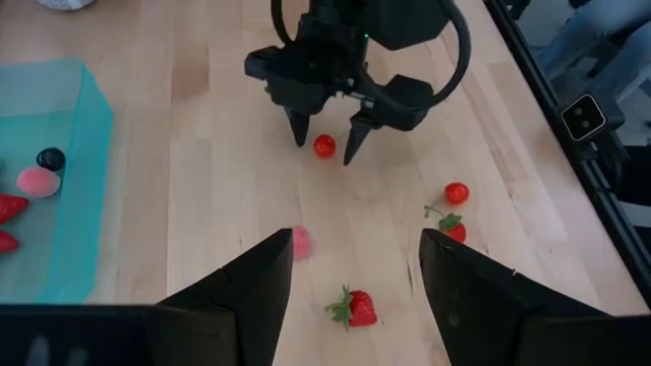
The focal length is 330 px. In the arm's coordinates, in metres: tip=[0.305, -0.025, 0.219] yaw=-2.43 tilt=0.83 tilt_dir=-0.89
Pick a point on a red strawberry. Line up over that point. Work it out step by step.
Red strawberry: pixel (14, 203)
Going straight down, the gripper lands at: (333, 316)
Error right in the image ≈ -0.322 m
Error up in the image ≈ 0.104 m
Image right, in the arm's axes = (cos(yaw), sin(yaw)) = (cos(-2.43), sin(-2.43)) = (-0.757, -0.653)
Image up, in the arm's axes = (-sin(yaw), cos(yaw)) = (0.653, -0.757)
Move = error right · image right + error up · image up = -0.322 · (-0.757, -0.653) + 0.104 · (0.653, -0.757) = (0.312, 0.132) m
New position = tip + move = (0.305, -0.025) + (0.312, 0.132) = (0.617, 0.107) m
Distance to move = √(0.312² + 0.132²) = 0.339 m
Lined up before the move (within 0.02 m)? 0.339 ≥ 0.02, so no
